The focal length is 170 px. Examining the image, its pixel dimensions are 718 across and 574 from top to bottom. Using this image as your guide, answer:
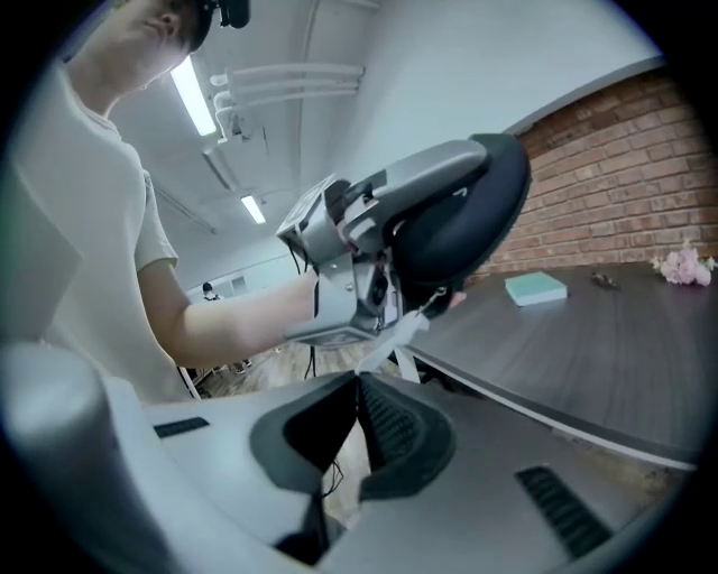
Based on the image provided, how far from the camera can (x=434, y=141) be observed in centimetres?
77.2

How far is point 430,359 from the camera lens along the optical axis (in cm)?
40.5

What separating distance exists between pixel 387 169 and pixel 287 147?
10.271 feet

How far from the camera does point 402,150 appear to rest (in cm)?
102.8

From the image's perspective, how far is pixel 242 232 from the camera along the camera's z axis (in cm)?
384.9

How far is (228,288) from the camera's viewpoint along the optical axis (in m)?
3.763

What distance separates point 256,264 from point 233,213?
1.379m

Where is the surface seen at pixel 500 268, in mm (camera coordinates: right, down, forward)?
(821, -107, 822)

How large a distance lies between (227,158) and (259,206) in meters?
1.358

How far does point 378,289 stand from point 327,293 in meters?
0.038

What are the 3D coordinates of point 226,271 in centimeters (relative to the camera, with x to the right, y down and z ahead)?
(-349.7, -38.8, 369.7)

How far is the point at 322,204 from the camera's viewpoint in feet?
0.419

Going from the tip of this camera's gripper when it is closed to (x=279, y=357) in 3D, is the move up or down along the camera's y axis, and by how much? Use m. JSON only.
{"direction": "down", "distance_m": 1.259}

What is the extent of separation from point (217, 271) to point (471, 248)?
5.194m

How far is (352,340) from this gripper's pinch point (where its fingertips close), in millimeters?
24

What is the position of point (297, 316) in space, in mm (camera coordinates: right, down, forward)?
(-62, 29, 159)

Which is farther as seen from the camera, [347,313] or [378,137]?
[378,137]

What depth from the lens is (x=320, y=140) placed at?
2.107 meters

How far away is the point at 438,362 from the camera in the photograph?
1.229 ft

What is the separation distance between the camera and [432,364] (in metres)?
0.399

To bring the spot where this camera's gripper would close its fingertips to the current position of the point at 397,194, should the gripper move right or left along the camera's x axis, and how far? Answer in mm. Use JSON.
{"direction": "right", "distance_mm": 33}

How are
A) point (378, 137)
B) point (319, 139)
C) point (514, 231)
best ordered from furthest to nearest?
point (319, 139) > point (378, 137) > point (514, 231)

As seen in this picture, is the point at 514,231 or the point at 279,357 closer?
the point at 514,231

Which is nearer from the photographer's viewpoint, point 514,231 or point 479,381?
point 479,381

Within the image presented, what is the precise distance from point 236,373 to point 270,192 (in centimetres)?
362.1

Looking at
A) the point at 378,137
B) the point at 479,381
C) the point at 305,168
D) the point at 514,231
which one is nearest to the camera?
the point at 479,381

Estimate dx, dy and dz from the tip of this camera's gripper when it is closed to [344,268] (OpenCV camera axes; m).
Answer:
(-0.005, -0.066, 0.016)
